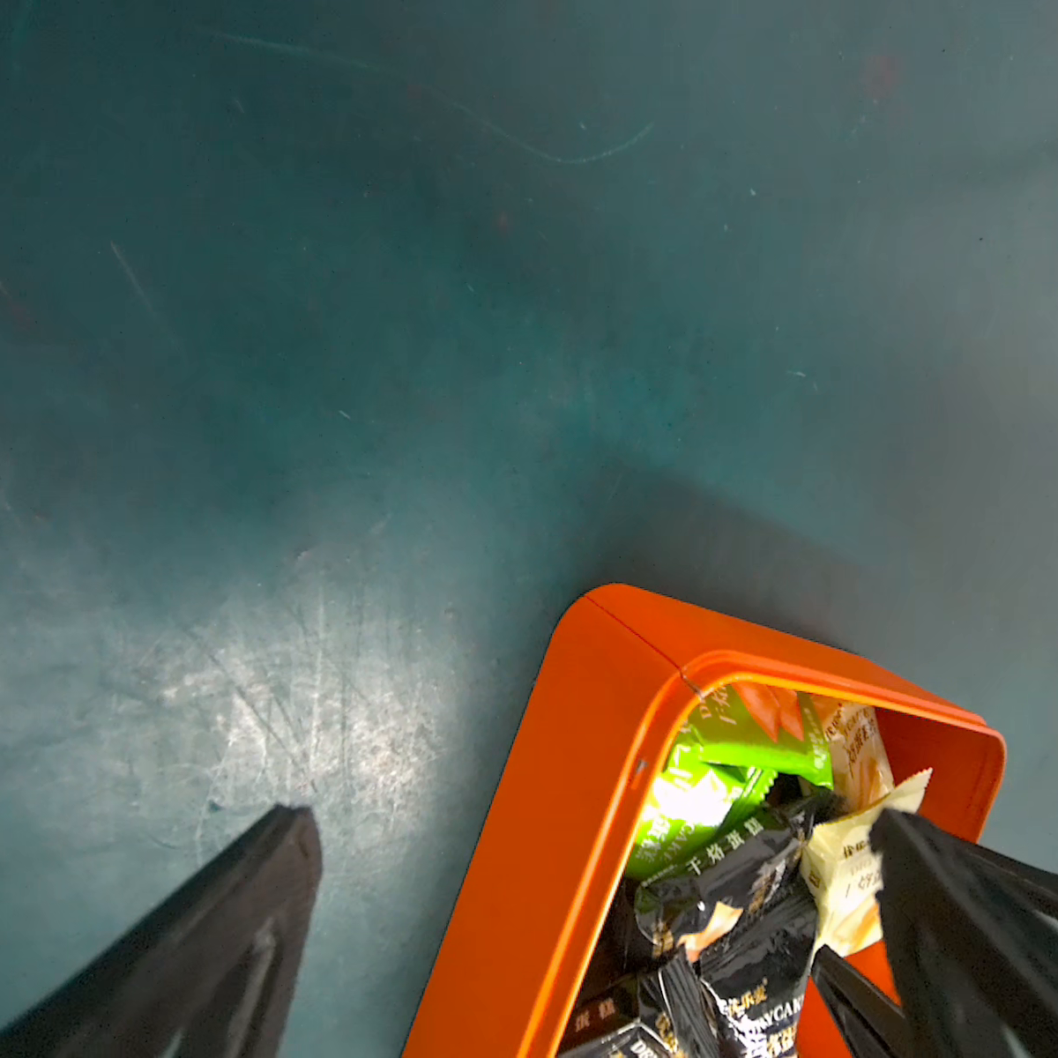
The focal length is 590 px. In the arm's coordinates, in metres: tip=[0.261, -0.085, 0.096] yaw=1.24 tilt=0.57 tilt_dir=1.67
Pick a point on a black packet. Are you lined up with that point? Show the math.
Black packet: at (755, 967)
Spot straight below the gripper: (446, 640)
Offset right in the picture ≈ 0.081 m
Offset up in the picture ≈ -0.110 m
Picture right, in the arm's axes = (cos(yaw), sin(yaw)) = (cos(1.24), sin(1.24)) = (0.325, 0.946)
Picture up, in the arm's axes = (-sin(yaw), cos(yaw)) = (-0.946, 0.325)
Move = offset right × picture right + offset up × picture up = 0.081 × (0.325, 0.946) + (-0.110) × (-0.946, 0.325) = (0.130, 0.041) m
New position = tip + move = (0.261, -0.085) + (0.130, 0.041) = (0.391, -0.044) m
Distance to move = √(0.130² + 0.041²) = 0.136 m
Lined up (within 0.02 m)? 0.136 ≥ 0.02, so no
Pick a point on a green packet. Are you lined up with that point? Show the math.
Green packet: at (748, 725)
Spot straight below the gripper: (446, 640)
Offset right in the picture ≈ 0.079 m
Offset up in the picture ≈ -0.029 m
Picture right, in the arm's axes = (cos(yaw), sin(yaw)) = (cos(1.24), sin(1.24)) = (0.325, 0.946)
Picture up, in the arm's axes = (-sin(yaw), cos(yaw)) = (-0.946, 0.325)
Move = offset right × picture right + offset up × picture up = 0.079 × (0.325, 0.946) + (-0.029) × (-0.946, 0.325) = (0.053, 0.065) m
New position = tip + move = (0.261, -0.085) + (0.053, 0.065) = (0.314, -0.020) m
Distance to move = √(0.053² + 0.065²) = 0.084 m
Lined up (within 0.02 m)? 0.084 ≥ 0.02, so no
